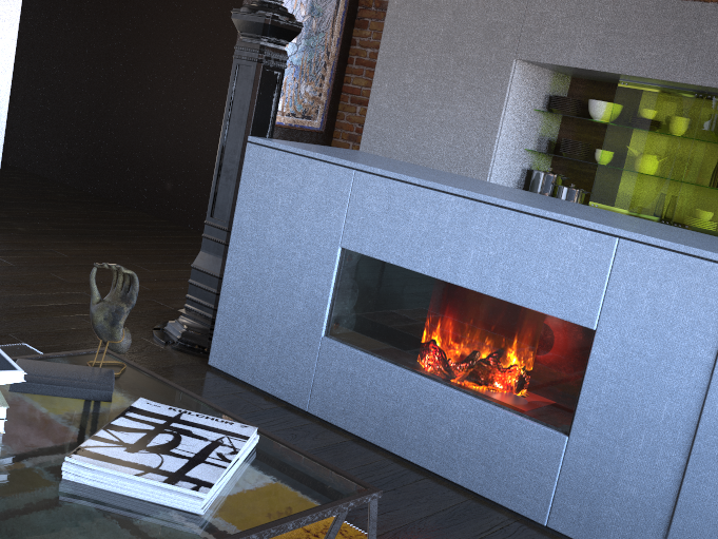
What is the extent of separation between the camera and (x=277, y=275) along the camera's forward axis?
3.13 m

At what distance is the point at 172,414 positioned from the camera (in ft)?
5.31

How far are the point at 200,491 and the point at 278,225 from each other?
6.02 feet

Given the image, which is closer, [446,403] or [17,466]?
[17,466]

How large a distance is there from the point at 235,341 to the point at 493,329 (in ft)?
3.33

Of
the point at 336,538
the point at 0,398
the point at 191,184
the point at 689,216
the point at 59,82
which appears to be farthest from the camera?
the point at 59,82

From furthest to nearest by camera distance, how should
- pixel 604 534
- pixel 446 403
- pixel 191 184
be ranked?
pixel 191 184
pixel 446 403
pixel 604 534

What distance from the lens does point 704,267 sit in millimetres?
2274

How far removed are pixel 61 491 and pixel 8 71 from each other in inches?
154

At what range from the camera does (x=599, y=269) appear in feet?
7.98

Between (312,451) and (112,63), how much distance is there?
15.3 feet

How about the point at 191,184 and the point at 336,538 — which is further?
the point at 191,184

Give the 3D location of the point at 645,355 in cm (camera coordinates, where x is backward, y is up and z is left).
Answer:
(-237, -22, -72)

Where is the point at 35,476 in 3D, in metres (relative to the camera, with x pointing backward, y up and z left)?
(-1.35, -0.30, 0.47)

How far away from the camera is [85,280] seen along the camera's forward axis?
13.9ft

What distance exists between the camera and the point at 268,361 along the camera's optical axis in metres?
3.16

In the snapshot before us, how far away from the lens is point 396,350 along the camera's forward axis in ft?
9.36

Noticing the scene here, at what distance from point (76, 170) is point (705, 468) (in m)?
5.63

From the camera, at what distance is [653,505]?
2.36 metres

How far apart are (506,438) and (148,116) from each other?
4.49 metres

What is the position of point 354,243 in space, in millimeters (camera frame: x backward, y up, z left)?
(-2923, 82, 14)

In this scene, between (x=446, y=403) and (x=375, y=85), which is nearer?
(x=446, y=403)

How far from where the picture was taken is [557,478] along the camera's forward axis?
2517 millimetres
